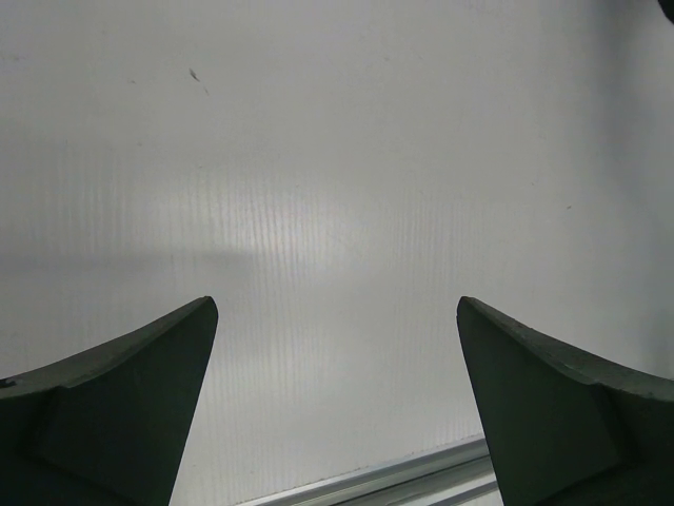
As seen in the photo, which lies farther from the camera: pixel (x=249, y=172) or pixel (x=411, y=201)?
Pixel (x=411, y=201)
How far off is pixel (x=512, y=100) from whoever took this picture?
345 millimetres
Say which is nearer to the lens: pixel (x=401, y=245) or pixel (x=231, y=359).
Pixel (x=231, y=359)
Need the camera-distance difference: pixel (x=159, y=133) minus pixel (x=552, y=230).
-147 millimetres
